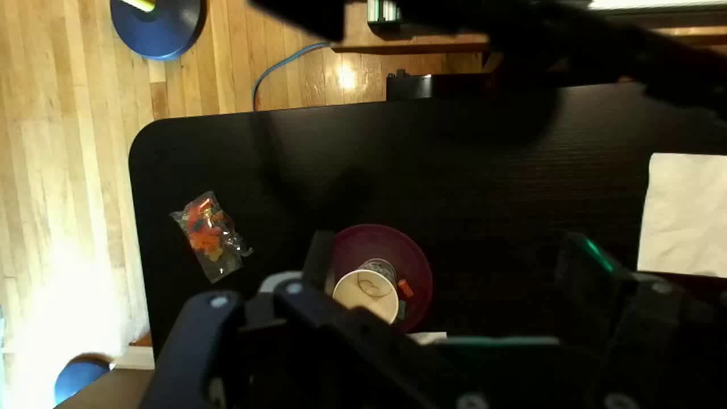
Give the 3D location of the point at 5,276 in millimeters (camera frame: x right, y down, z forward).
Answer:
(-1393, 271, 1614)

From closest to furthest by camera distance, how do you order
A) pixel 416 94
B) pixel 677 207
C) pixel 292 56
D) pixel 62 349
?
pixel 677 207, pixel 416 94, pixel 292 56, pixel 62 349

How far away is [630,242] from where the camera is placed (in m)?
0.595

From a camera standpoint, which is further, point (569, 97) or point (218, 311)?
point (569, 97)

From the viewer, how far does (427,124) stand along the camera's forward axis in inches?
24.33

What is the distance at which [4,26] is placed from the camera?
1.472 metres

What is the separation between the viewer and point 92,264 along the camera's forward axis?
152.8cm

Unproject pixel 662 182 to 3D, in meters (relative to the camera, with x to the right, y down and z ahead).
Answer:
(0.413, -0.034, 0.581)

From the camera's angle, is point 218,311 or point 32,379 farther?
point 32,379

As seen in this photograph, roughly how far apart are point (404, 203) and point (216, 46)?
3.359ft

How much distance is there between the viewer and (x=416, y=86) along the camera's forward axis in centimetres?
115.4

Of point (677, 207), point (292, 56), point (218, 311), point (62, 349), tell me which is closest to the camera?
point (218, 311)

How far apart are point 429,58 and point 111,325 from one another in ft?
4.816

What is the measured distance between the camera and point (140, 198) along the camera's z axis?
2.318 ft

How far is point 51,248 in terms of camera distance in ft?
5.094

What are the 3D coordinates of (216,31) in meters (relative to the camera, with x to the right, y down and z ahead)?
(-0.481, -0.561, 1.337)

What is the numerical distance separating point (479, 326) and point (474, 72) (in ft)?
2.678

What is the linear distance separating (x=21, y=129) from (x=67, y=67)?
0.303 metres

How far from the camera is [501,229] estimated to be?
623mm

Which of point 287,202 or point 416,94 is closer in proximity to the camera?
point 287,202

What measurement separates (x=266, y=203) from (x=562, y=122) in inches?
18.09

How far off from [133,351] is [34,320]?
1.813 feet

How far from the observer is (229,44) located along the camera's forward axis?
133.5cm
